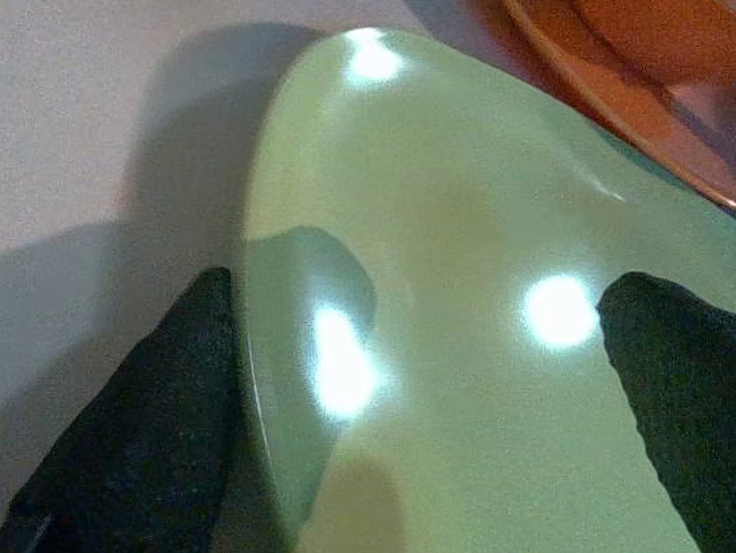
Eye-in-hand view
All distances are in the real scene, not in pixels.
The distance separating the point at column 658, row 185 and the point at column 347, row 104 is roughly 13.2 centimeters.
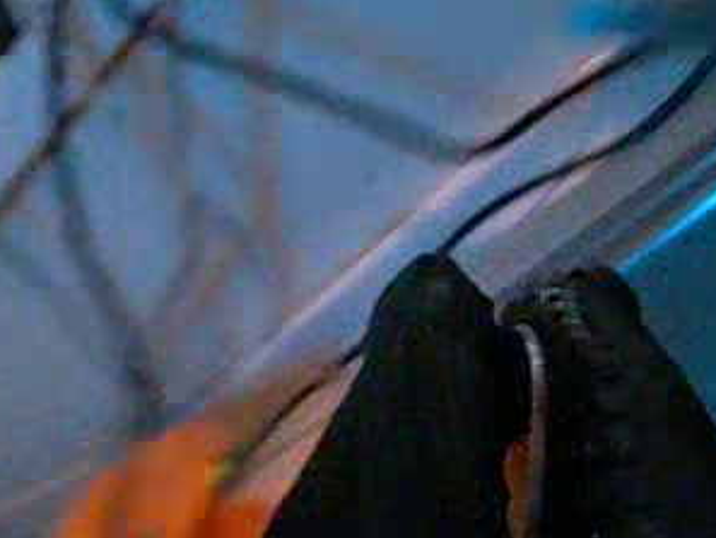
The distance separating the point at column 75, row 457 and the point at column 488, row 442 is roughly 57.6 centimeters.
